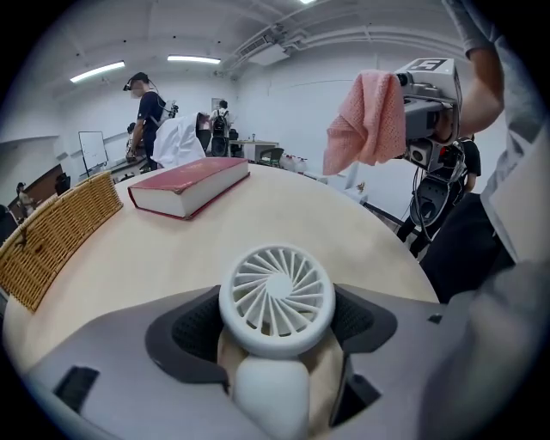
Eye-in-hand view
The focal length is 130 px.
Input: distance camera the small white hand-held fan @ (278, 301)
(Unit: centimeters) Format: JSON
Output: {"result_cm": 6.2}
Input: need distance the small white hand-held fan @ (278, 301) to the spot at pixel (361, 168)
(Unit: centimeters) Format: JSON
Output: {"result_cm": 262.7}
Input: Which is nearer to us in this shot, the spot at pixel (361, 168) or the spot at pixel (163, 217)? Format: JSON
Output: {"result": "spot at pixel (163, 217)"}
Input: For this image, determine the depth of the cloth @ (367, 121). (Unit: centimeters) Format: JSON
Output: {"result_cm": 7.6}
